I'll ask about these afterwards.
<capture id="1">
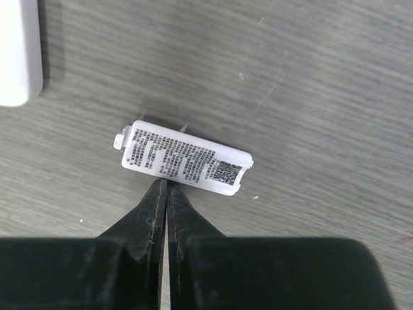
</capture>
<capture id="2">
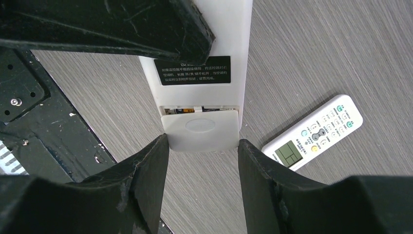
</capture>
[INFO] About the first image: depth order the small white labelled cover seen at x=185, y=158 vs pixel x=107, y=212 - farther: pixel x=107, y=212
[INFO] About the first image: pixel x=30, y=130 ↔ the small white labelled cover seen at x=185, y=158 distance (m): 0.075
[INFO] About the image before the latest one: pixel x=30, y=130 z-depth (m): 0.136
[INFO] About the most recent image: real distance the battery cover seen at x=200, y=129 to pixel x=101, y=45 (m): 0.075
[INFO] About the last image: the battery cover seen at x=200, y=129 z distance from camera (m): 0.135
